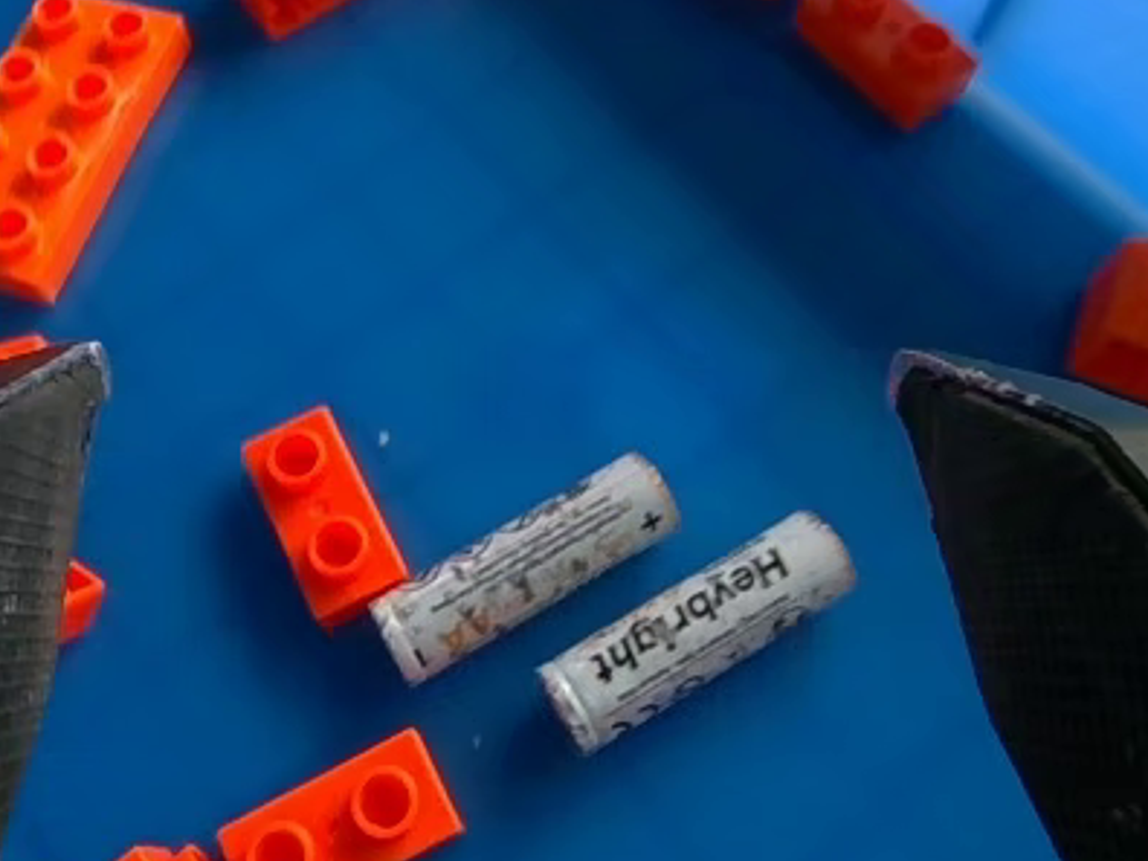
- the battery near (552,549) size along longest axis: 45 millimeters
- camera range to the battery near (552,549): 164 millimeters
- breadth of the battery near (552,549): 13 millimeters
